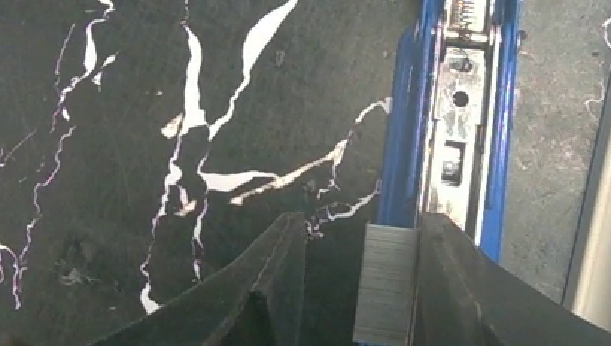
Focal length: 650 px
Measured from the camera, the closer of the spot at (604, 211) and the spot at (99, 81) is the spot at (604, 211).
In this photo, of the spot at (249, 142) and the spot at (394, 231), the more distant one is the spot at (249, 142).
The image puts the spot at (587, 211) at a depth of 17 centimeters.
